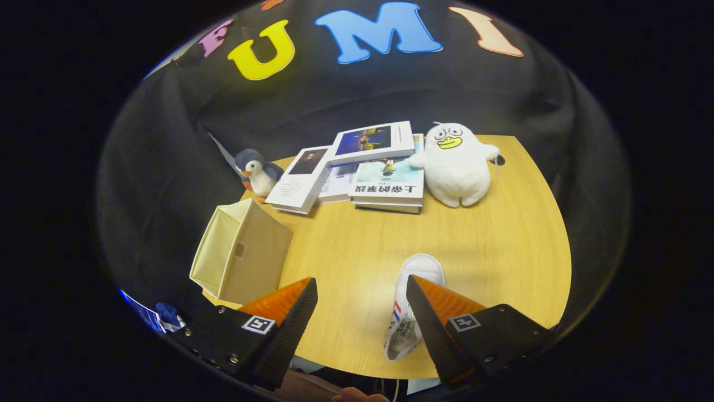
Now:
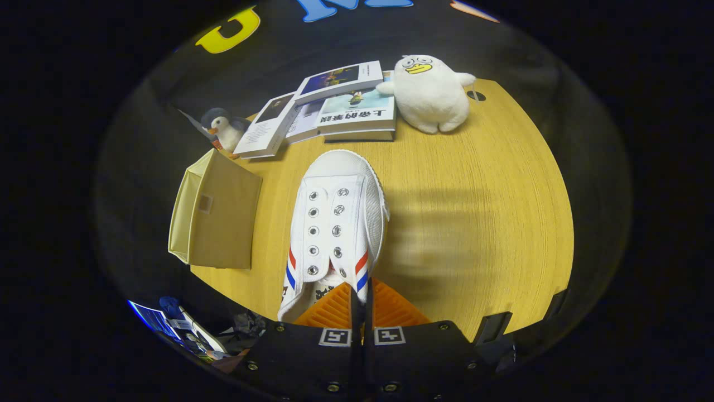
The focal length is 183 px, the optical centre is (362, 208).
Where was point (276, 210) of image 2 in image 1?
[306, 264]
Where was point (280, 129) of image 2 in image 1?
[314, 188]
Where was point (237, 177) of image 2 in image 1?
[271, 229]
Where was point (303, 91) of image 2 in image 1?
[338, 151]
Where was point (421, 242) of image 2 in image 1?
hidden
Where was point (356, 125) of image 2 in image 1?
[388, 199]
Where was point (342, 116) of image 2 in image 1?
[376, 188]
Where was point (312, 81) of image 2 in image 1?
[345, 138]
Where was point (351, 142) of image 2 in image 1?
[380, 212]
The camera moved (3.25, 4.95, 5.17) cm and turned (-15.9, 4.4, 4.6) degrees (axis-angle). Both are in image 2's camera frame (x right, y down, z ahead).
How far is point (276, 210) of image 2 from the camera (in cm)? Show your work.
Match in image 1: (306, 264)
Lens distortion: too large to triangulate
Estimated depth ≈ 39.7 cm
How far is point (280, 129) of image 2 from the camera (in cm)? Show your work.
Match in image 1: (314, 188)
Lens distortion: too large to triangulate
Estimated depth ≈ 40.8 cm
